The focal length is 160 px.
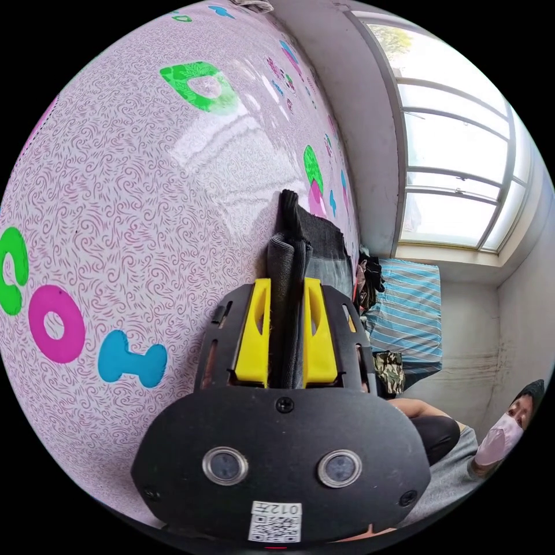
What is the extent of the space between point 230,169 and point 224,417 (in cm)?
19.3

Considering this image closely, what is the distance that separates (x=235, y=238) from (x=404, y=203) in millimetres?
1879

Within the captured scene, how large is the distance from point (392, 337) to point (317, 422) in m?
1.995

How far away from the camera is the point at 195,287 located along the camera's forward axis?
12.3cm

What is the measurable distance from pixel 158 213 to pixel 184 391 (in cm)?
14.6

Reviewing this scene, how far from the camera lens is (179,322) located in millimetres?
110

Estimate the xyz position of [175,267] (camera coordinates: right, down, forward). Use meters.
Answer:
(-0.078, -0.011, 0.105)

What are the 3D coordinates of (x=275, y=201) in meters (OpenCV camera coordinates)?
(-0.008, -0.117, 0.221)

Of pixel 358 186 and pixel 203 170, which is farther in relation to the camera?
pixel 358 186

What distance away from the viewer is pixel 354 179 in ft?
4.138

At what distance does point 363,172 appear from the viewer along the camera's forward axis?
116.0 cm

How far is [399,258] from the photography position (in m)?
1.957

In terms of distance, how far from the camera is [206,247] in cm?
12.9

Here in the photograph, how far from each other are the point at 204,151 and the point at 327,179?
20.14 inches

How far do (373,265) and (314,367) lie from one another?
1.766 metres

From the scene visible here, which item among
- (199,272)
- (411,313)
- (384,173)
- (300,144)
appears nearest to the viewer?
(199,272)

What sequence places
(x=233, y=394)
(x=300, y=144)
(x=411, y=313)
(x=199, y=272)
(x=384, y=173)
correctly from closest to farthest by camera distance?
(x=233, y=394)
(x=199, y=272)
(x=300, y=144)
(x=384, y=173)
(x=411, y=313)

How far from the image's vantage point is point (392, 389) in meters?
1.094

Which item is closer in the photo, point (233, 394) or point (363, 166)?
point (233, 394)

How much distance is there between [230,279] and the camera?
0.158 metres

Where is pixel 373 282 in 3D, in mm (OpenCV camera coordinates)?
(943, 7, 1495)

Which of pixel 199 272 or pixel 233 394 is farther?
pixel 199 272

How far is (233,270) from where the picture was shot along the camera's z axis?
0.162 meters
